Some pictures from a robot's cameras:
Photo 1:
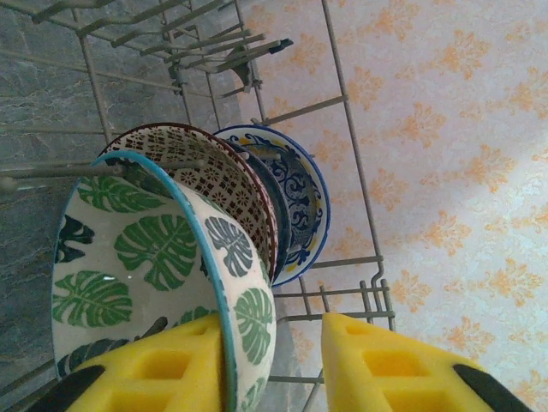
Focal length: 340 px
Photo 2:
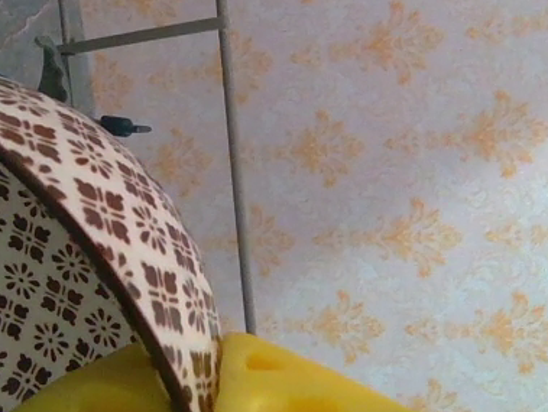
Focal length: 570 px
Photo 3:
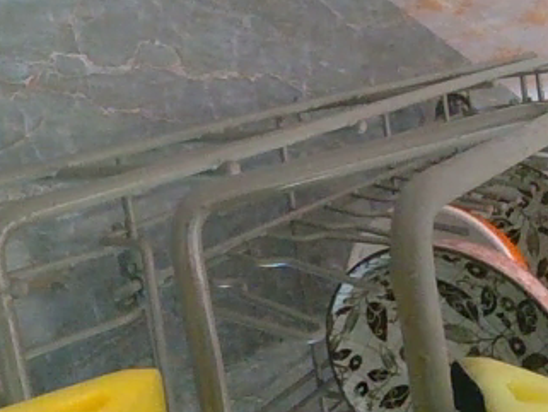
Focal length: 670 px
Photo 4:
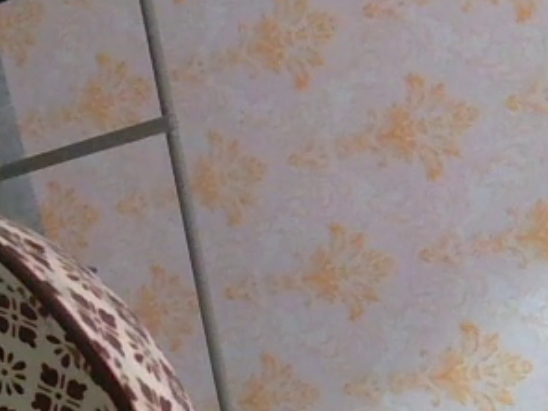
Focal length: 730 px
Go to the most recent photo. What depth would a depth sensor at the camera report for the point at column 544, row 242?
About 40.3 cm
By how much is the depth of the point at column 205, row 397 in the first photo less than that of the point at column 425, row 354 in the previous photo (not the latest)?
2.5 cm
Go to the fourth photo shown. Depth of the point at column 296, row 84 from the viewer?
About 43.9 cm
